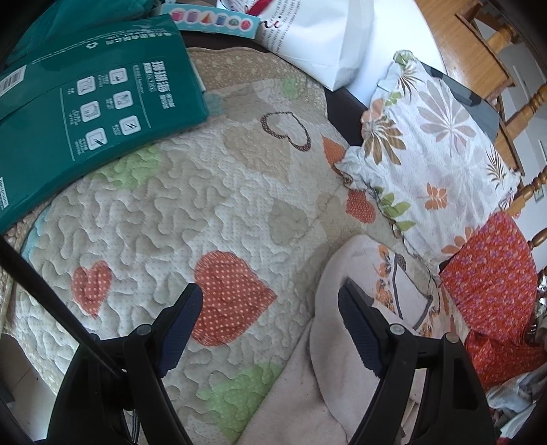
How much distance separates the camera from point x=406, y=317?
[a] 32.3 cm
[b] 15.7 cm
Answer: a
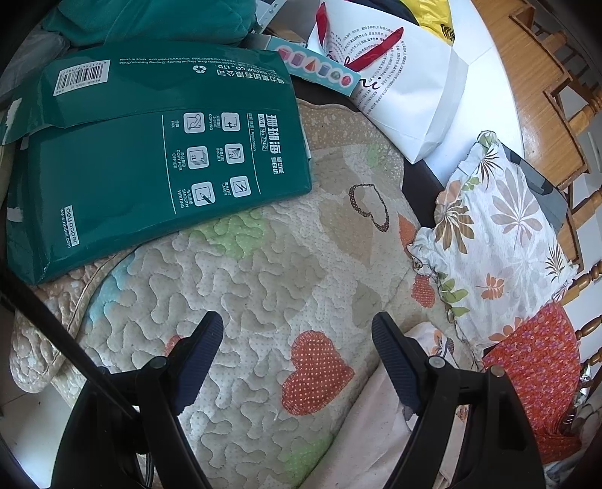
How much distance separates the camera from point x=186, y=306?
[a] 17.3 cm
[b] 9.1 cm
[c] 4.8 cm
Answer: a
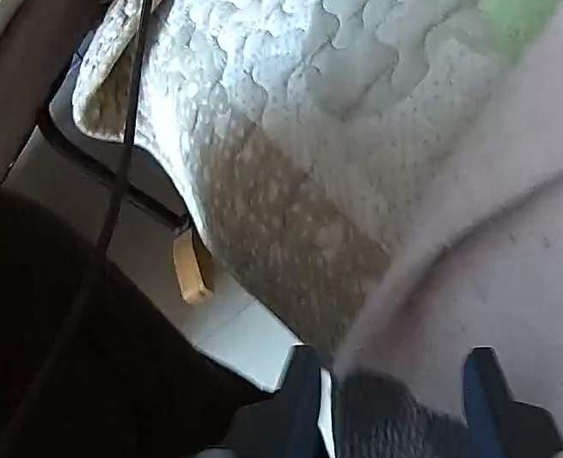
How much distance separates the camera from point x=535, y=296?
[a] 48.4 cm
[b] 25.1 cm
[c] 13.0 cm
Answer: c
